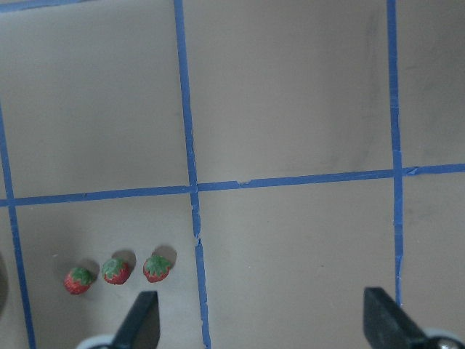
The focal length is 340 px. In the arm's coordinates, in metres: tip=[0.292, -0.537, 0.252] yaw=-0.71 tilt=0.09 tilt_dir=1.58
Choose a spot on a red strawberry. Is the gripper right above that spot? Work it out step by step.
Red strawberry: pixel (157, 265)
Going straight down, the gripper lands at: (258, 214)
Offset right in the picture ≈ -0.121 m
Offset up in the picture ≈ -0.055 m
Picture right, in the arm's axes = (cos(yaw), sin(yaw)) = (cos(-0.71), sin(-0.71)) = (0.758, -0.652)
Picture up, in the arm's axes = (-sin(yaw), cos(yaw)) = (0.652, 0.758)
Move = offset right × picture right + offset up × picture up = -0.121 × (0.758, -0.652) + (-0.055) × (0.652, 0.758) = (-0.128, 0.037) m
Target = tip + move = (0.292, -0.537) + (-0.128, 0.037) = (0.164, -0.500) m
Length of the move = √((-0.128)² + 0.037²) = 0.133 m
Lined up (within 0.02 m)? 0.133 ≥ 0.02, so no
